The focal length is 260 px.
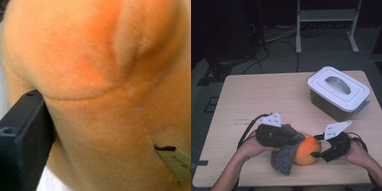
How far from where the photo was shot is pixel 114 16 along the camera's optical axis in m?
0.069

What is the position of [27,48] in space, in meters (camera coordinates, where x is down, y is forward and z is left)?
(-0.015, 0.079, 0.021)

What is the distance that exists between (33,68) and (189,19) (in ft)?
0.165

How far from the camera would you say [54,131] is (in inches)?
3.73

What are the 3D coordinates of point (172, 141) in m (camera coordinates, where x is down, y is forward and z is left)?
(0.015, 0.085, -0.025)

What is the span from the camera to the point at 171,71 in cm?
7.7

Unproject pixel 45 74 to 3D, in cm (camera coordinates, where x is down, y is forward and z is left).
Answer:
(-0.6, 7.8, 1.5)

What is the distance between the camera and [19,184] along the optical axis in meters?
0.070

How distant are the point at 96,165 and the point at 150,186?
0.066 feet

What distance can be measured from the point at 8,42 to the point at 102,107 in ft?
0.131

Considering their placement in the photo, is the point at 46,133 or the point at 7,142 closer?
the point at 7,142

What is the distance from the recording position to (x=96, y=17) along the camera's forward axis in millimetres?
70

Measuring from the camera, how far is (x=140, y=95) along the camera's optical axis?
7.6 cm

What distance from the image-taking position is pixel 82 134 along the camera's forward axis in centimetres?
8.1

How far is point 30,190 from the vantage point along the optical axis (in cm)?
7.5

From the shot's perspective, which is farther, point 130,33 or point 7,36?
point 7,36

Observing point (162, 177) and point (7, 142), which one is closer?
point (7, 142)

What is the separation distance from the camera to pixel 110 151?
0.082m

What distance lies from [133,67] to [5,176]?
0.149ft

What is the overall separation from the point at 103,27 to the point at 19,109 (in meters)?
0.036
